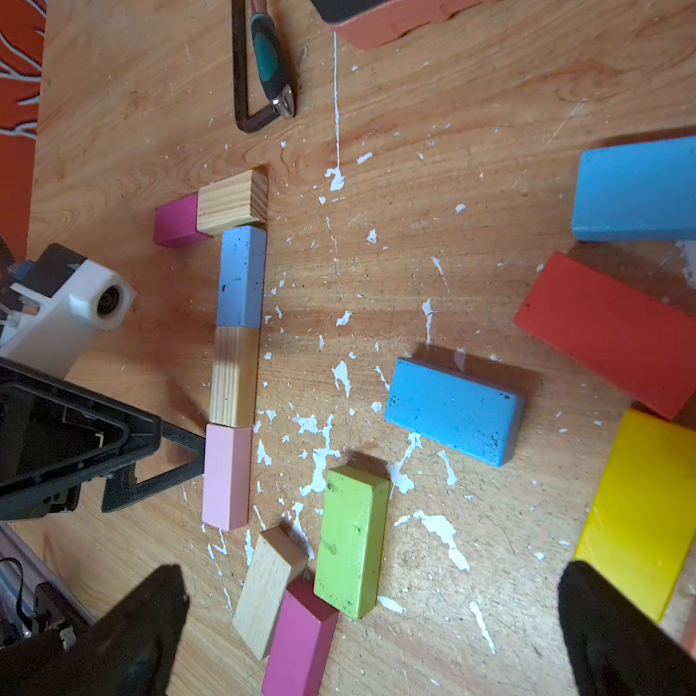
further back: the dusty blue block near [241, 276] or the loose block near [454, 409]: dusty blue block
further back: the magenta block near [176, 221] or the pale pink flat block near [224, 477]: magenta block
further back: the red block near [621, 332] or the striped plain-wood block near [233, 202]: striped plain-wood block
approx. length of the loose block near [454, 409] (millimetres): 59
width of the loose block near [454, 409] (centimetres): 3
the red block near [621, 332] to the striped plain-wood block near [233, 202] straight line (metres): 0.24
